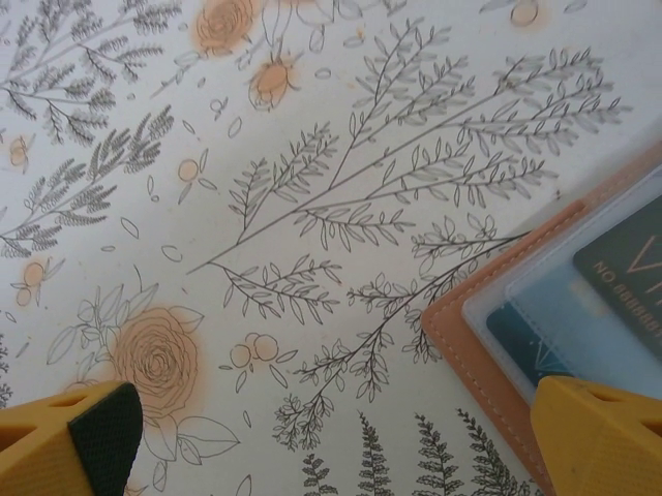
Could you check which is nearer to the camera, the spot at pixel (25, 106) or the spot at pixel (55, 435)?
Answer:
the spot at pixel (55, 435)
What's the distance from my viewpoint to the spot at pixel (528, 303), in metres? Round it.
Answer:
0.11 meters
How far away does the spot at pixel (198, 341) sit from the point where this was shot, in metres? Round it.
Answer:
0.15 meters
